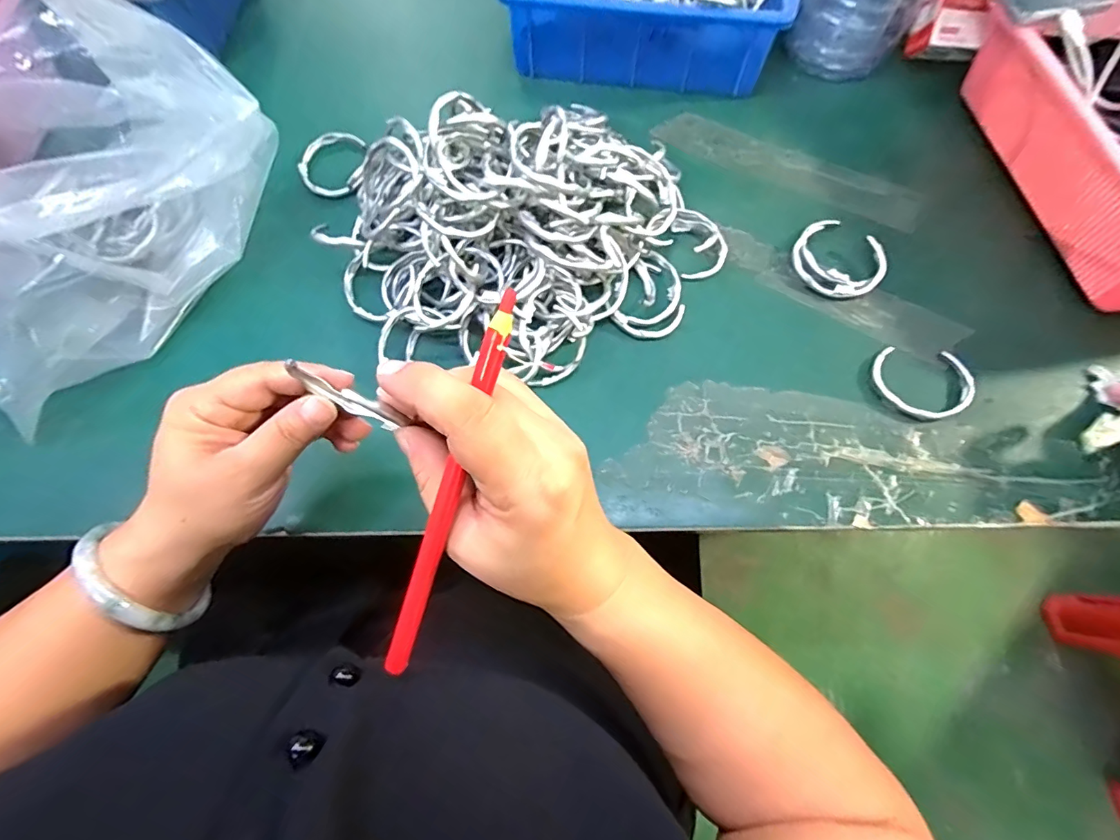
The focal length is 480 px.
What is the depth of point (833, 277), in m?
0.38
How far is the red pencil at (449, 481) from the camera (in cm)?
18.7
